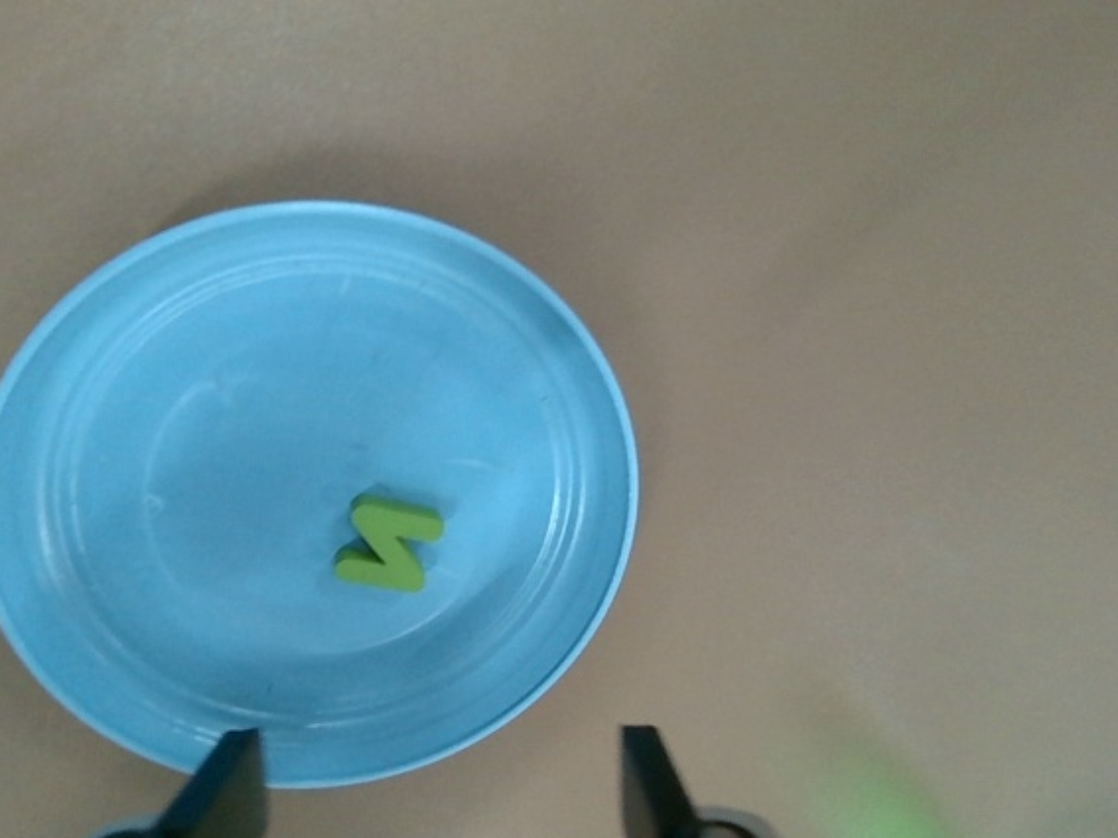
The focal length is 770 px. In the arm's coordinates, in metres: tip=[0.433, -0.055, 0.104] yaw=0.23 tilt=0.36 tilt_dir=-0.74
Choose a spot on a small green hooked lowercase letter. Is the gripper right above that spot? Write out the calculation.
Small green hooked lowercase letter: pixel (389, 562)
Where the gripper would land: (393, 541)
Error right in the picture ≈ -0.002 m
Error up in the picture ≈ -0.008 m
Picture right, in the arm's axes = (cos(yaw), sin(yaw)) = (cos(0.23), sin(0.23)) = (0.974, 0.228)
Picture up, in the arm's axes = (-sin(yaw), cos(yaw)) = (-0.228, 0.974)
Move = error right × picture right + error up × picture up = -0.002 × (0.974, 0.228) + (-0.008) × (-0.228, 0.974) = (0.000, -0.008) m
Target = tip + move = (0.433, -0.055) + (0.000, -0.008) = (0.433, -0.063) m
Distance to move = √(0.000² + (-0.008)²) = 0.008 m
Lined up (within 0.02 m)? 0.008 < 0.02, so yes
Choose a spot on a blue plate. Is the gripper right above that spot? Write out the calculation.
Blue plate: pixel (279, 363)
Where the gripper would land: (393, 541)
Error right in the picture ≈ -0.030 m
Error up in the picture ≈ 0.059 m
Picture right, in the arm's axes = (cos(yaw), sin(yaw)) = (cos(0.23), sin(0.23)) = (0.974, 0.228)
Picture up, in the arm's axes = (-sin(yaw), cos(yaw)) = (-0.228, 0.974)
Move = error right × picture right + error up × picture up = -0.030 × (0.974, 0.228) + 0.059 × (-0.228, 0.974) = (-0.043, 0.051) m
Target = tip + move = (0.433, -0.055) + (-0.043, 0.051) = (0.390, -0.004) m
Distance to move = √((-0.043)² + 0.051²) = 0.067 m
Lined up (within 0.02 m)? 0.067 ≥ 0.02, so no
